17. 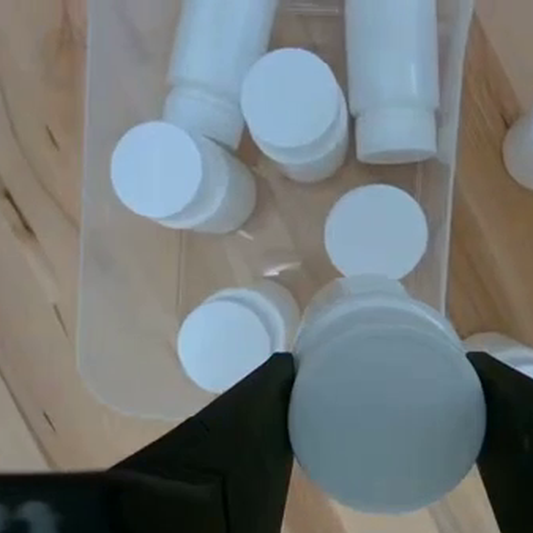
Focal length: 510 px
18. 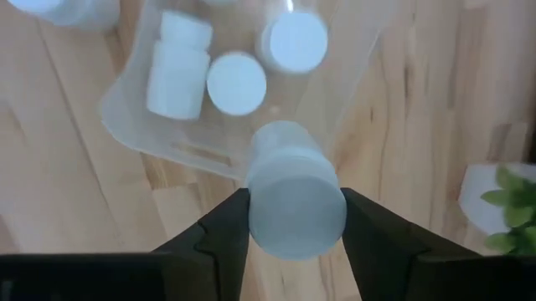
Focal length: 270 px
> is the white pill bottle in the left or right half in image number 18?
Left.
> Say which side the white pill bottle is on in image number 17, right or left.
Right.
